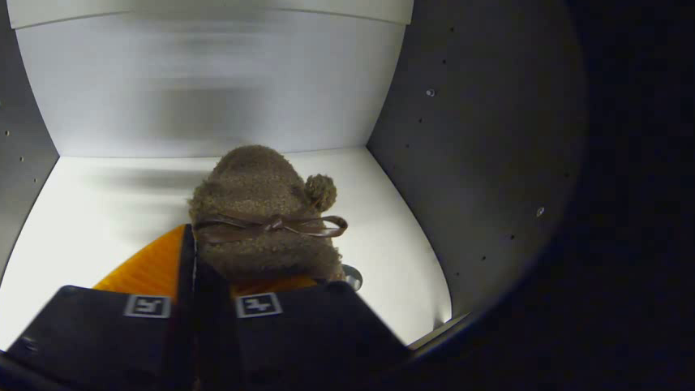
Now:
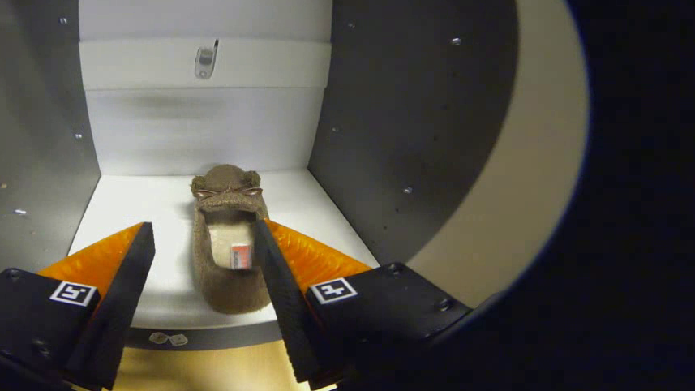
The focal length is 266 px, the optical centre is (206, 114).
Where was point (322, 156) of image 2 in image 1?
[394, 133]
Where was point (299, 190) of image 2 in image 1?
[360, 186]
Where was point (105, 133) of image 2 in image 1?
[55, 89]
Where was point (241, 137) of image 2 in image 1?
[273, 97]
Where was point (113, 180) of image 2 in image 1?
[76, 166]
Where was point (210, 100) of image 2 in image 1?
[221, 30]
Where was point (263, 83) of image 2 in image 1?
[313, 4]
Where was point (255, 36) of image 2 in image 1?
out of view
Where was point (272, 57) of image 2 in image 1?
out of view
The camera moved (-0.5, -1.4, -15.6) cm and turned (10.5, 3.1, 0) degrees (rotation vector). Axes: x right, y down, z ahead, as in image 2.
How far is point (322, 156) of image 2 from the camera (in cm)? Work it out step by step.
Same point in image 1: (394, 133)
Lens distortion: too large to triangulate
Depth ≈ 36.7 cm
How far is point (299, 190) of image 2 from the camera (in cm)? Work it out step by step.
Same point in image 1: (360, 186)
Lens distortion: too large to triangulate
Depth ≈ 35.8 cm
